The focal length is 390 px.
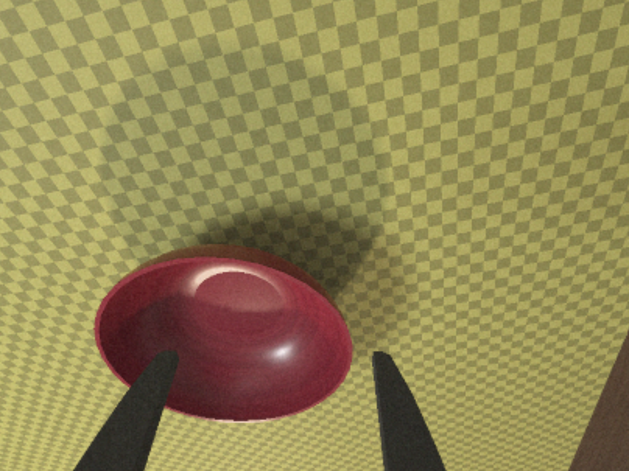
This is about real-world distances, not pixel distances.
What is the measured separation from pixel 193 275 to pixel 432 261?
0.178 metres

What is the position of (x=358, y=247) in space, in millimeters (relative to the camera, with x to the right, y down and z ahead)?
(32, 11, 286)

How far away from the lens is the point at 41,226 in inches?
10.88

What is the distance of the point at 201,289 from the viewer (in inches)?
11.92

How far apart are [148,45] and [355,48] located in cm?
10.6

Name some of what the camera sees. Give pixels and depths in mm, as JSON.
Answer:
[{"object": "bowl", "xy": [228, 333], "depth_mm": 330}]

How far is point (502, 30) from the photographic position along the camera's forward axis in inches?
8.35

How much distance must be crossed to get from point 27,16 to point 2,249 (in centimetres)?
16.2

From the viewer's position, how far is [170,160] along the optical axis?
251mm

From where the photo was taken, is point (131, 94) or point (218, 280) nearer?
point (131, 94)

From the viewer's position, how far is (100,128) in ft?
0.788

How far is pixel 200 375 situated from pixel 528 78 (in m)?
0.314

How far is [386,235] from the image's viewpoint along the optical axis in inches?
11.02

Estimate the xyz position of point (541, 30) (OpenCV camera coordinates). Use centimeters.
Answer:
(11.5, -10.2, 21.2)

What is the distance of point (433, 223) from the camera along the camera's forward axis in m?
0.274

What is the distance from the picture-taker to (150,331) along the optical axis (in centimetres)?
30.3
